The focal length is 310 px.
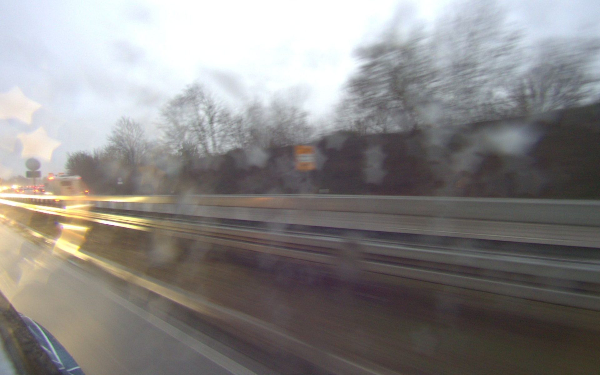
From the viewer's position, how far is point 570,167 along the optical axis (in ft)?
49.2

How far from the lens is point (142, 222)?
24.4 ft

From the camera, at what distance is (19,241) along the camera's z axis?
9.90m

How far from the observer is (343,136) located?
25127mm

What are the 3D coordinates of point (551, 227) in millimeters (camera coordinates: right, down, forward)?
(2112, 331, 2576)

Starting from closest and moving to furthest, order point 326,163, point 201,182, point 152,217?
point 152,217, point 326,163, point 201,182

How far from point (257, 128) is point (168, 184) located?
65.6ft

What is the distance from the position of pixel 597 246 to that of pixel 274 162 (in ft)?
95.8

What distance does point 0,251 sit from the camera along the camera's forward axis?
8.22 meters

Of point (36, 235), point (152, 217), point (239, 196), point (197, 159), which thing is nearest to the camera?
point (152, 217)

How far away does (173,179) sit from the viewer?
38.9 metres

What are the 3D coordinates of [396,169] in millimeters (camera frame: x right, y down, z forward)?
(7022, -1136, 21661)

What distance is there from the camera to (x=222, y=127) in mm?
36991

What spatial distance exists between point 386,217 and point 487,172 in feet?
57.2

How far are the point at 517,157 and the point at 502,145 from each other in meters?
0.99

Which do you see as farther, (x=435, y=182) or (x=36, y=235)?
(x=435, y=182)

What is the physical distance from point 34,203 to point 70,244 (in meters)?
14.8

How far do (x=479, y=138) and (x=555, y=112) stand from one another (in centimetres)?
435

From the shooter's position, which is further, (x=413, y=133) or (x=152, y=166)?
(x=152, y=166)

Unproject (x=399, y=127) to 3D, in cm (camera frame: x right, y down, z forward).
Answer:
(712, -392, 2131)

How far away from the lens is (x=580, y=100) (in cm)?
1669

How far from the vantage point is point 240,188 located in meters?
34.0

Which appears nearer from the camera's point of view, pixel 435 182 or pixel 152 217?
pixel 152 217
